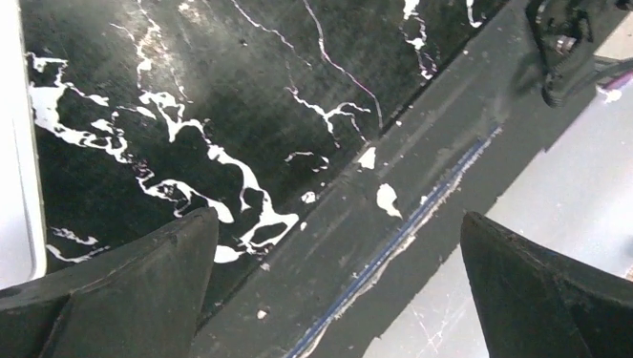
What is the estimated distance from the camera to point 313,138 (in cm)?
18.5

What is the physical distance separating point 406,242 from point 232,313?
10.9 cm

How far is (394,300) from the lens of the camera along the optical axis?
268 mm

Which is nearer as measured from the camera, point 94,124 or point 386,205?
point 94,124

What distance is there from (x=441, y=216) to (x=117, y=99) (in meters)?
0.19

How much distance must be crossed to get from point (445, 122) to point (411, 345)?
0.17m

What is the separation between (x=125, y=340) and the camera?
0.297ft

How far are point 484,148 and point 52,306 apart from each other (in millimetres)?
239

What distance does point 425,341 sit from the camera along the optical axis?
31.3 centimetres

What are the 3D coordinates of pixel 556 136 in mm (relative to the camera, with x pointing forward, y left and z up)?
(291, -177, 32)

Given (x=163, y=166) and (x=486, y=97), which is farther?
(x=486, y=97)

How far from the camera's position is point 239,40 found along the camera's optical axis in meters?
0.15

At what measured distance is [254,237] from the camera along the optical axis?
0.19 metres

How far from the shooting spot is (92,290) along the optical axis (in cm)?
8.0

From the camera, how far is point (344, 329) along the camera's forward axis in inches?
9.97

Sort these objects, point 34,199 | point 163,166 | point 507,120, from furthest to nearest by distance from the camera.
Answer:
1. point 507,120
2. point 163,166
3. point 34,199

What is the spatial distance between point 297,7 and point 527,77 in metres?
0.17

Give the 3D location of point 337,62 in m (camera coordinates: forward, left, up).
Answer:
(0.175, -0.009, 0.050)

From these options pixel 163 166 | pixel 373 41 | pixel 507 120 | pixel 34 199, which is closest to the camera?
pixel 34 199

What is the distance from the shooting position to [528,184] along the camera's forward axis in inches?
11.76

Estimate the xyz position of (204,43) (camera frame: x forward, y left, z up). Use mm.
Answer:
(146, 39, 47)

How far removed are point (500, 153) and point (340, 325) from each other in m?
0.15

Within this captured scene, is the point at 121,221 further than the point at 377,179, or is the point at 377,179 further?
the point at 377,179
